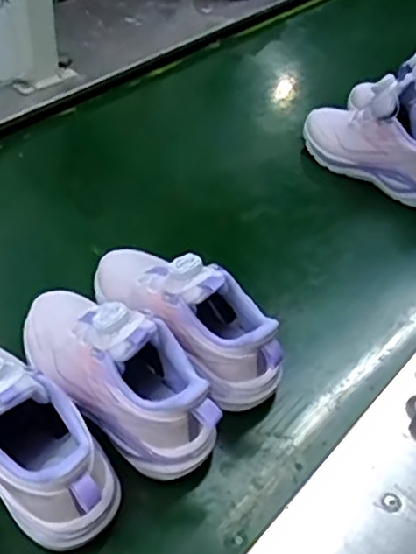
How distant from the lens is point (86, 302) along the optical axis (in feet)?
1.830

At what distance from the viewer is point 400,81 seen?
2.412 feet

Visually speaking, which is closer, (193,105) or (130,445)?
(130,445)

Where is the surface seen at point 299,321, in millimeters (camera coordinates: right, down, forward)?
(88, 43, 610)

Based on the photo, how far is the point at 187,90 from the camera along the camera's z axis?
1063 millimetres

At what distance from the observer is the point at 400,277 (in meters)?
0.680

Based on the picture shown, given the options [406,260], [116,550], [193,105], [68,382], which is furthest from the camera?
[193,105]

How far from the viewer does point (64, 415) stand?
442 millimetres

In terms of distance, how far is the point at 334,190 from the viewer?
78.7 centimetres

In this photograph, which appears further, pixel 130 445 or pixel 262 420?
pixel 262 420

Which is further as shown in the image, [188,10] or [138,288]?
[188,10]

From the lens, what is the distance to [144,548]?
45.5cm

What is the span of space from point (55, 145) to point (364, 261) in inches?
15.95

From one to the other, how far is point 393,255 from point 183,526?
39.2cm

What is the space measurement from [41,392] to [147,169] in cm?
38.0

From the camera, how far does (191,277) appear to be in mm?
514

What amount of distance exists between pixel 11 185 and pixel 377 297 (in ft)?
1.453

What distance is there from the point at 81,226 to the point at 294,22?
707mm

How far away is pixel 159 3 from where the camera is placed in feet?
3.457

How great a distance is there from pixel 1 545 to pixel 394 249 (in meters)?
0.504

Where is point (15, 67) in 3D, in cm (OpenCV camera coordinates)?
(-25.8, -28.0, 84.1)

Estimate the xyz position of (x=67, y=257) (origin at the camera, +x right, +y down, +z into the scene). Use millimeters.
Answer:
(-151, -21, 676)

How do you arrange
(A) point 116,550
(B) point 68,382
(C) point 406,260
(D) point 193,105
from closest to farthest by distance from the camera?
(A) point 116,550
(B) point 68,382
(C) point 406,260
(D) point 193,105
